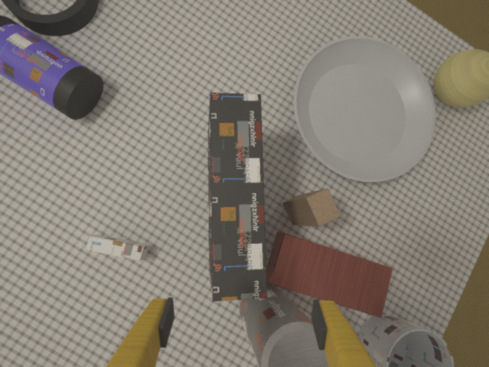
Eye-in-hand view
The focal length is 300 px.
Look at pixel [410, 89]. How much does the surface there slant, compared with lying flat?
38 degrees
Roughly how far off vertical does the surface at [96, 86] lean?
0 degrees
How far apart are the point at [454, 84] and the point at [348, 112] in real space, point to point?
4.8 in
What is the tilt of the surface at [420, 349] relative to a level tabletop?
84 degrees
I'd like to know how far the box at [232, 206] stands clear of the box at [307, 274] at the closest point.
0.9 in
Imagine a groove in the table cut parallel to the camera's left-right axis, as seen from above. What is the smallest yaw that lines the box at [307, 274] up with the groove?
18 degrees
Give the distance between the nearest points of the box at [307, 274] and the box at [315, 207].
0.5 in
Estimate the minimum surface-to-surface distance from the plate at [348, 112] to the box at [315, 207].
1.5 in
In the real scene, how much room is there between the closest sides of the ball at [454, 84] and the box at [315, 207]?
8.4 in
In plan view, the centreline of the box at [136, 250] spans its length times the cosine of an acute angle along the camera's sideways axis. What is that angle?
12 degrees
